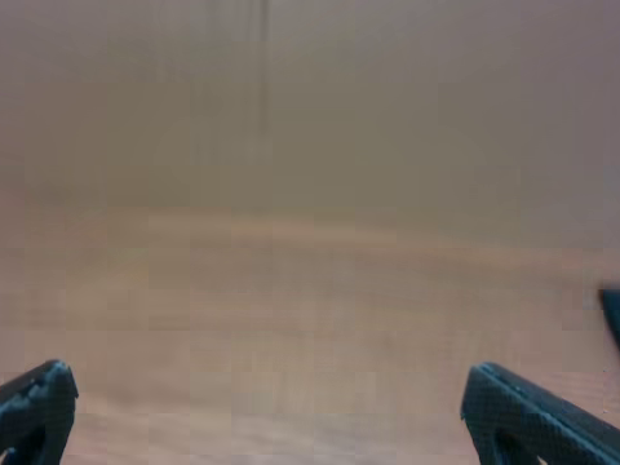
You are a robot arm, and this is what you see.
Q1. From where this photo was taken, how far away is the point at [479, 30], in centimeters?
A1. about 51.7 cm

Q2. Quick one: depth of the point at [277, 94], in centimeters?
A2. about 56.1 cm

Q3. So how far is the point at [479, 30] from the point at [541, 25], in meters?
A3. about 0.068 m

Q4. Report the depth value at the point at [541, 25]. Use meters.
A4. about 0.511 m

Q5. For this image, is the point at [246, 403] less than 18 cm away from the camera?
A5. no

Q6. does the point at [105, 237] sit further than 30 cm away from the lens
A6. yes

